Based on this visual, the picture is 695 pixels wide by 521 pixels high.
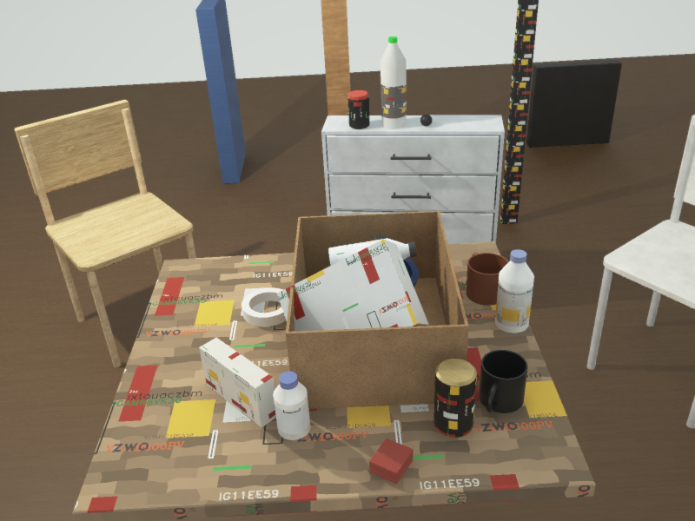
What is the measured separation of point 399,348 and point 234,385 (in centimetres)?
29.4

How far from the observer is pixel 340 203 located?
103.29 inches

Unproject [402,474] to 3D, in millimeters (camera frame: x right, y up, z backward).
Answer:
(87, -337, -1094)

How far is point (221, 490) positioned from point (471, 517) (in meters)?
1.13

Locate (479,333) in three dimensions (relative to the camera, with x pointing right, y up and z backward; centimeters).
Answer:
(26.3, -14.7, -138.7)

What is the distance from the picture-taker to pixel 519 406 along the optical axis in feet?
3.96

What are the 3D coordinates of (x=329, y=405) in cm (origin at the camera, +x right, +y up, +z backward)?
(-3.1, -25.7, -122.8)

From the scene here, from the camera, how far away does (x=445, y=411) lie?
112.8cm

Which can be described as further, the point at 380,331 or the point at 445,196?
the point at 445,196

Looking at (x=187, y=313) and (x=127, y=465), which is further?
(x=187, y=313)

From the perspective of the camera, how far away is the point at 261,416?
118.5cm

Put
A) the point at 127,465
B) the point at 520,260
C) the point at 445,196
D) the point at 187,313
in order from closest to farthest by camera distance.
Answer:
1. the point at 127,465
2. the point at 520,260
3. the point at 187,313
4. the point at 445,196

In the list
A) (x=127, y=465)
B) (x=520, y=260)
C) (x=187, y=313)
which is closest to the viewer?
(x=127, y=465)

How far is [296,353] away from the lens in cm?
116.4

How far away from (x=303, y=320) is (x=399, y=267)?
0.20 m

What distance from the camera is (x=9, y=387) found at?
101.21 inches

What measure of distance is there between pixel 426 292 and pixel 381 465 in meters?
0.51

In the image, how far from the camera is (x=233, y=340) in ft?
4.61

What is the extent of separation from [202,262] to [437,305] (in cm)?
57.8

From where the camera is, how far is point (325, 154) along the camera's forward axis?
253.5 centimetres

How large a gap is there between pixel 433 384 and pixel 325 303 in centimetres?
23.4

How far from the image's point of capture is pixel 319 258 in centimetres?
153.0
